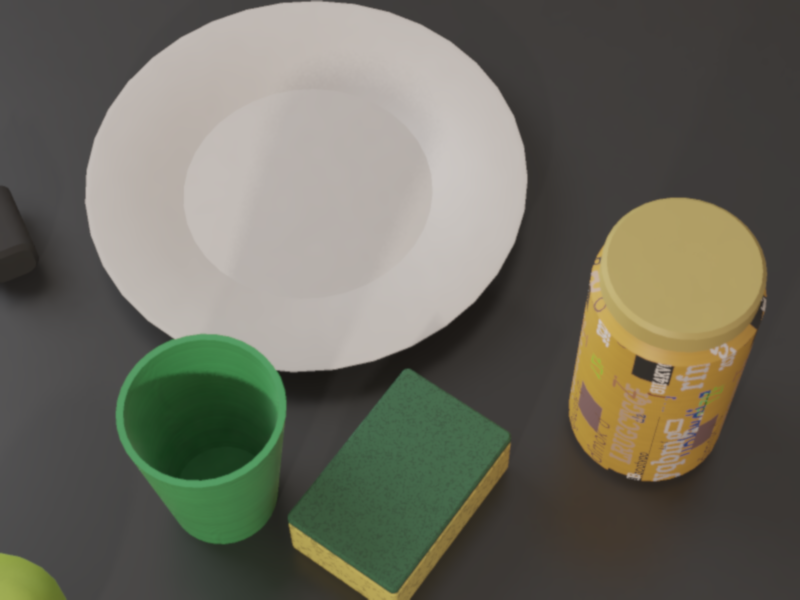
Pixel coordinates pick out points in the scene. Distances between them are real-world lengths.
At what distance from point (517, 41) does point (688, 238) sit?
0.881 feet

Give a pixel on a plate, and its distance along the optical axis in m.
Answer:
(307,184), 0.876 m

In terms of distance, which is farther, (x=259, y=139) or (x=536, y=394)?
(x=259, y=139)

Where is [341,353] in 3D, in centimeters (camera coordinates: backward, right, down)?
(-81.2, -2.9, 2.6)

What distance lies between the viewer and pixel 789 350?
0.83 metres

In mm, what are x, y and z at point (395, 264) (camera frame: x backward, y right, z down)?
(-852, -2, -18)

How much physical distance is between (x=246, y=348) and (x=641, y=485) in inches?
8.13

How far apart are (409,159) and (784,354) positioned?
0.22m

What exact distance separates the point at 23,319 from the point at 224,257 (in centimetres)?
10.7

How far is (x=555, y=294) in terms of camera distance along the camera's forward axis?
84.7 cm

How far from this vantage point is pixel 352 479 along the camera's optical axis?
2.491 feet

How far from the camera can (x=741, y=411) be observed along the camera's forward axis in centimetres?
81.3

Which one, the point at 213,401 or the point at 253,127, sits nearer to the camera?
the point at 213,401

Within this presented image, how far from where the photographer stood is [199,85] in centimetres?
90.0

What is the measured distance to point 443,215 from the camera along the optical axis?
2.830ft

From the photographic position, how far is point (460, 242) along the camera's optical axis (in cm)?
84.9

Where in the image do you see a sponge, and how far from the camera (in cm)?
(400, 489), 75.7 cm

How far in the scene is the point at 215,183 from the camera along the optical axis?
87.7cm
